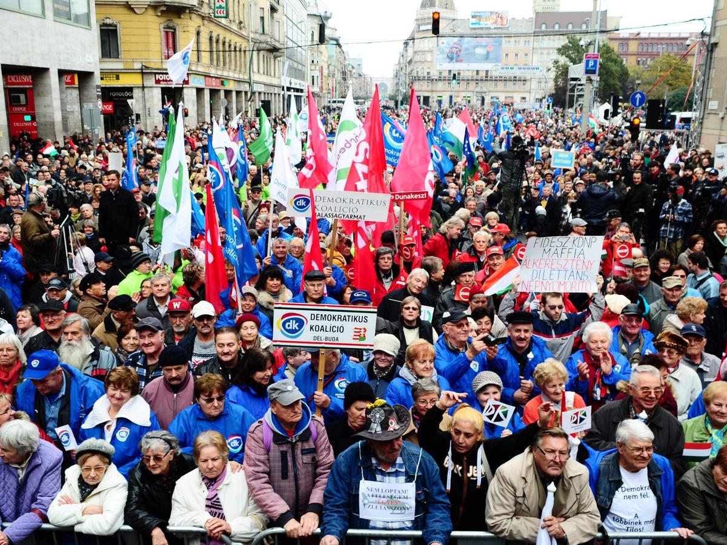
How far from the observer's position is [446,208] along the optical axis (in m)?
13.1

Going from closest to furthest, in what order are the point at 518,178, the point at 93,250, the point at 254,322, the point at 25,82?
the point at 254,322 → the point at 93,250 → the point at 518,178 → the point at 25,82

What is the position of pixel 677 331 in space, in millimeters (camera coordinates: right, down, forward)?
(2713, 512, 5780)

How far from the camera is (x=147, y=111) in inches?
1553

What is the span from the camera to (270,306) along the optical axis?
6949 millimetres

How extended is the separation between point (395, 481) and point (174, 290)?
511 centimetres

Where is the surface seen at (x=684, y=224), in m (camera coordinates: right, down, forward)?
(5.27, -0.78, 11.00)

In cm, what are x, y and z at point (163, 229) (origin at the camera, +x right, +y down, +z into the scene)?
(-239, -51, 767)

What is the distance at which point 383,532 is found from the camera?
3665mm

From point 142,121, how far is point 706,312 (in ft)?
122

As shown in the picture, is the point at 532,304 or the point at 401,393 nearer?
the point at 401,393

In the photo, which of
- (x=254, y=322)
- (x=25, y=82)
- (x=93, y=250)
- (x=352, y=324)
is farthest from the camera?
(x=25, y=82)

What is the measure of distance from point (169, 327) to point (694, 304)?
16.2ft

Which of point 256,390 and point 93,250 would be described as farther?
point 93,250

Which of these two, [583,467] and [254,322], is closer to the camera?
[583,467]

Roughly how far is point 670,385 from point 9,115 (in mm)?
29133

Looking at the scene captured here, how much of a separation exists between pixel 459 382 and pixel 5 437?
10.8 ft

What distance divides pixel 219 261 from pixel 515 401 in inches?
144

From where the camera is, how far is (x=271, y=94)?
70258 millimetres

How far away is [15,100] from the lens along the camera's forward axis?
27994 mm

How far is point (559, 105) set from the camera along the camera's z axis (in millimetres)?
80935

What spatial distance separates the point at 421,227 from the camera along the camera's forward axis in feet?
36.0

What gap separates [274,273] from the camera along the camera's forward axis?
7.05 metres
